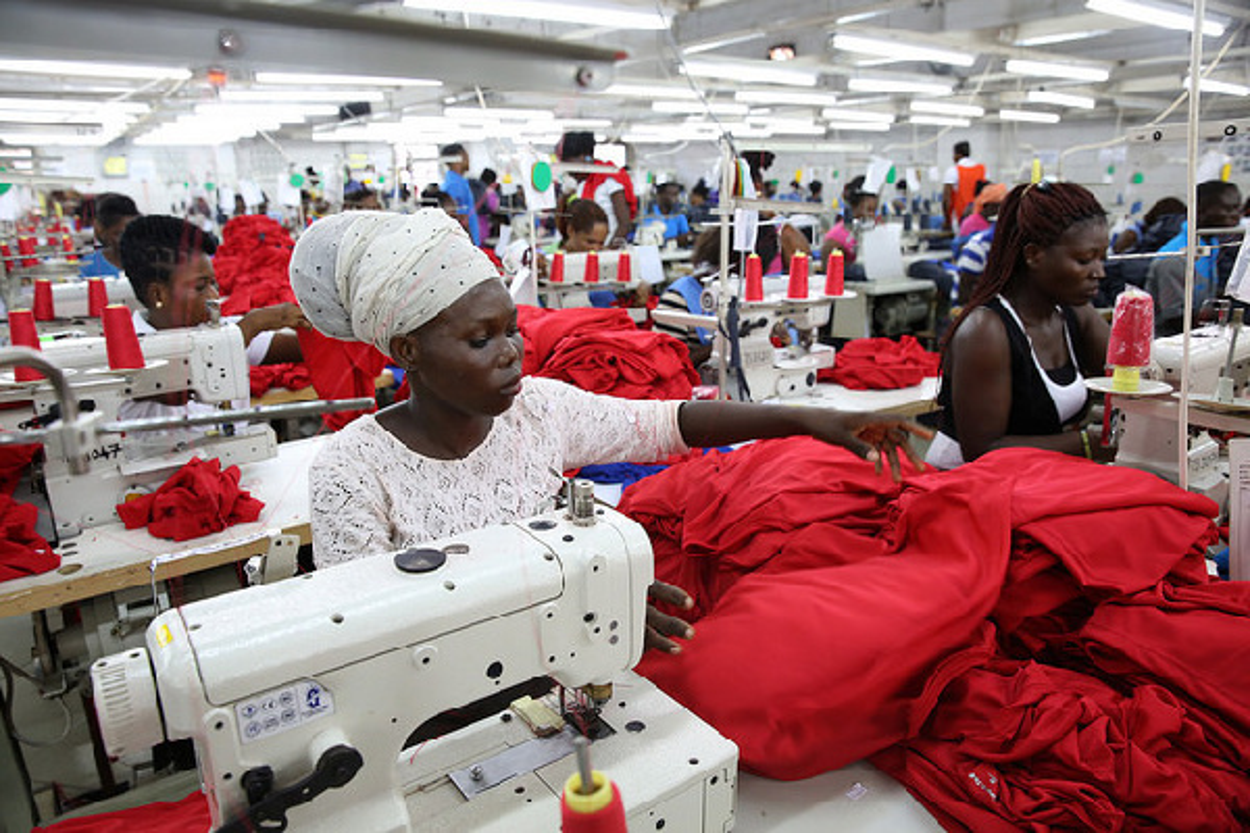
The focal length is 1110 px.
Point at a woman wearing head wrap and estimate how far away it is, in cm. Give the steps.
Position in the image: (486, 398)
Endpoints: (305, 311), (892, 467)
Span in the image = √((892 - 305)² + (467 - 311)²) = 607 px
Actual span ≈ 87.6 cm
Depth = focal length × actual span / span in the image = 1110 × 87.6 / 607 = 160.2 cm
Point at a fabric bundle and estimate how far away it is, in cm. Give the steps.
Position in the image: (192, 502)
Endpoints: (119, 515), (259, 500)
Span in the image = √((259 - 119)² + (515 - 500)²) = 141 px
Actual span ≈ 29.7 cm
Depth = focal length × actual span / span in the image = 1110 × 29.7 / 141 = 233.8 cm
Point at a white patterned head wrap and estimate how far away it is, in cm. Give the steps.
Position in the image: (384, 271)
Endpoints: (292, 286), (486, 257)
Span in the image = √((486 - 292)² + (286 - 257)²) = 196 px
Actual span ≈ 27.6 cm
Depth = focal length × actual span / span in the image = 1110 × 27.6 / 196 = 156.3 cm
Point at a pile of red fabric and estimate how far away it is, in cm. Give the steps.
Position in the image: (965, 634)
Endpoints: (621, 502), (1246, 709)
Span in the image = √((1246 - 621)² + (709 - 502)²) = 658 px
Actual span ≈ 85.1 cm
Depth = focal length × actual span / span in the image = 1110 × 85.1 / 658 = 143.6 cm
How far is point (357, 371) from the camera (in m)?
3.083
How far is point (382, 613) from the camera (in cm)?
115.8
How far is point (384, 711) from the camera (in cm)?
117.7
